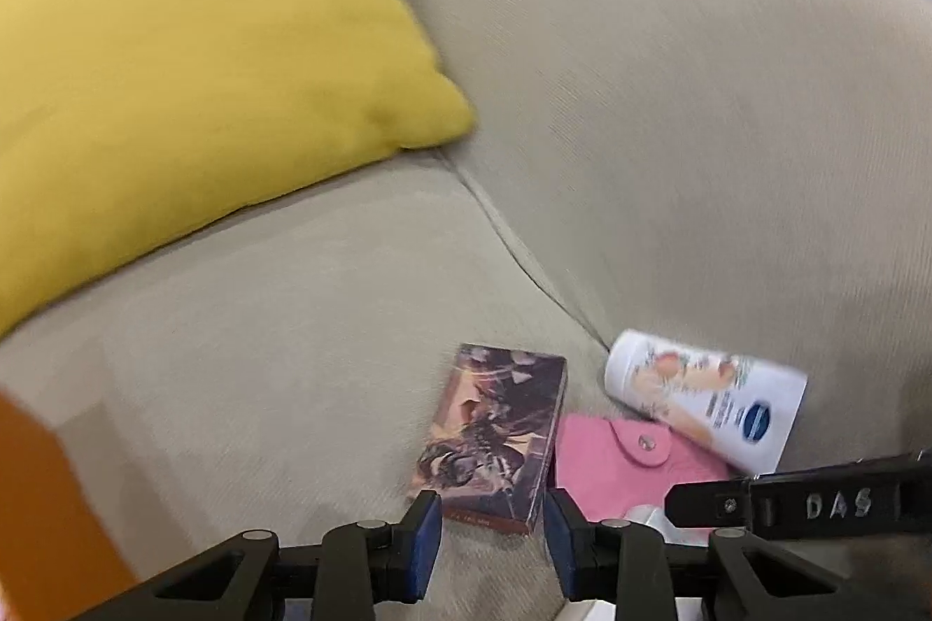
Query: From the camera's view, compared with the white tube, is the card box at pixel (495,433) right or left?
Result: left
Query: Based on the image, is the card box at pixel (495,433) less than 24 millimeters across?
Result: no
